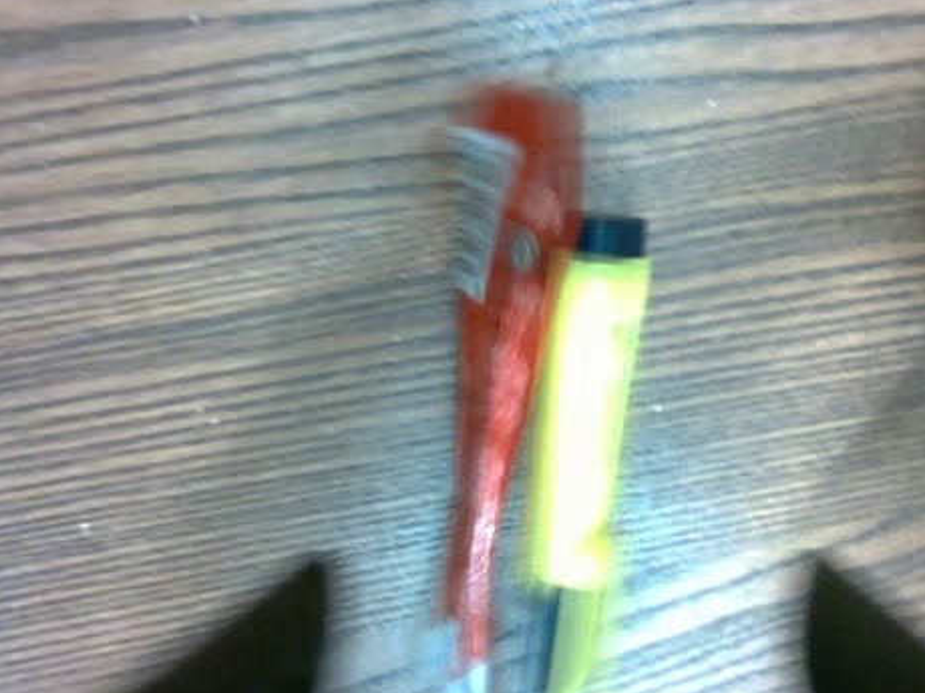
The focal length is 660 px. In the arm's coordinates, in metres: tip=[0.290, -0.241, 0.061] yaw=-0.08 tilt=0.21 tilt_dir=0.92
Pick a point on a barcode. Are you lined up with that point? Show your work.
Barcode: pixel (485, 153)
Where the gripper would land: (526, 430)
Gap right in the picture ≈ -0.008 m
Gap up in the picture ≈ 0.063 m
Picture right, in the arm's axes = (cos(yaw), sin(yaw)) = (cos(-0.08), sin(-0.08)) = (0.997, -0.080)
Picture up, in the arm's axes = (-sin(yaw), cos(yaw)) = (0.080, 0.997)
Move = gap right × picture right + gap up × picture up = -0.008 × (0.997, -0.080) + 0.063 × (0.080, 0.997) = (-0.003, 0.063) m
New position = tip + move = (0.290, -0.241) + (-0.003, 0.063) = (0.287, -0.178) m
Distance to move = √((-0.003)² + 0.063²) = 0.063 m
Lined up (within 0.02 m)? 0.063 ≥ 0.02, so no
